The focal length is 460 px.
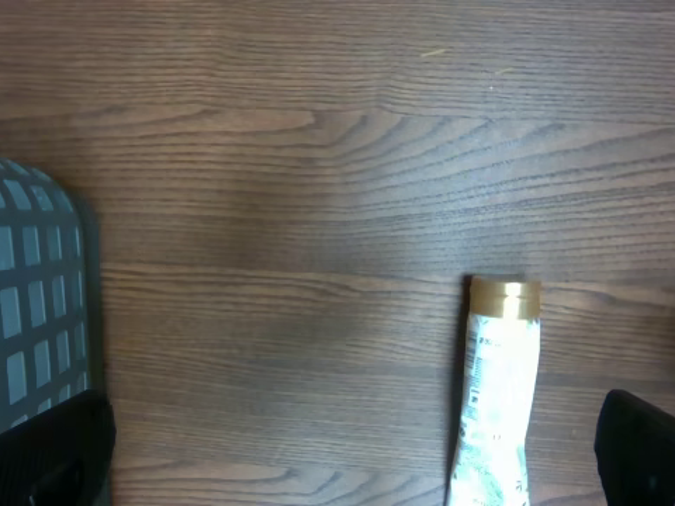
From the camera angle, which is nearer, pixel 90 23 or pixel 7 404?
pixel 7 404

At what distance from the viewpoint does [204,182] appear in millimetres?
364

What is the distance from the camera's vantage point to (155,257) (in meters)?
0.37

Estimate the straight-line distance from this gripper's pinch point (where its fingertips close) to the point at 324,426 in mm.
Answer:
299

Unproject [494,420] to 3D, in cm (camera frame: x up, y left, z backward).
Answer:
(-11.7, -10.9, -31.3)

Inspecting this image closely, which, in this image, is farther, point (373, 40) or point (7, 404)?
point (373, 40)

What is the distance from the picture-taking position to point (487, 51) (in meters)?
0.34

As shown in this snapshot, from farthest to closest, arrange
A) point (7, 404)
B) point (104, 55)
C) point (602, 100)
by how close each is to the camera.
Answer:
1. point (104, 55)
2. point (602, 100)
3. point (7, 404)

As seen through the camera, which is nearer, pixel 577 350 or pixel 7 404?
pixel 7 404

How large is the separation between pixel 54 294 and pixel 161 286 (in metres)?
0.09

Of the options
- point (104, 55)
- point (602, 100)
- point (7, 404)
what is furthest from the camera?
point (104, 55)

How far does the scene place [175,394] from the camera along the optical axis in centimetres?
38.0

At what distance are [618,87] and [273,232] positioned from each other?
286 millimetres

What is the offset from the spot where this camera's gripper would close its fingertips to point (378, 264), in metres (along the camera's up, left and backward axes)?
(0.025, -0.031, -0.265)

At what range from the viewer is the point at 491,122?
34.6 cm

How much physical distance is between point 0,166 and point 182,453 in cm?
25.5

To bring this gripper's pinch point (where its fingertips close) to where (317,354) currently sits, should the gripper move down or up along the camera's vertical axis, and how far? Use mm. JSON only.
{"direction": "down", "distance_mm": 48}

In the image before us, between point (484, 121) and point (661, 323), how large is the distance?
21.1 cm

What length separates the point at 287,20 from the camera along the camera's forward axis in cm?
35.0

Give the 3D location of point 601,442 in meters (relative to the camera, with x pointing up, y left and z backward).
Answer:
(-0.036, -0.050, -0.085)

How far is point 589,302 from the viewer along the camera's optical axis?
0.35 metres

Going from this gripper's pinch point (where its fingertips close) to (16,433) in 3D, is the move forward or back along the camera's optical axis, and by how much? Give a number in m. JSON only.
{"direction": "back", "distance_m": 0.022}

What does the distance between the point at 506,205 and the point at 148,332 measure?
305 mm

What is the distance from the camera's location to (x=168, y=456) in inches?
15.16

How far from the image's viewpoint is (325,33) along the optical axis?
1.145 feet

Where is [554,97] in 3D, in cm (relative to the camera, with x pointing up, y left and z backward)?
(11.8, -16.5, -34.2)

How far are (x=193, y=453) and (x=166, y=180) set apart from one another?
8.93 inches
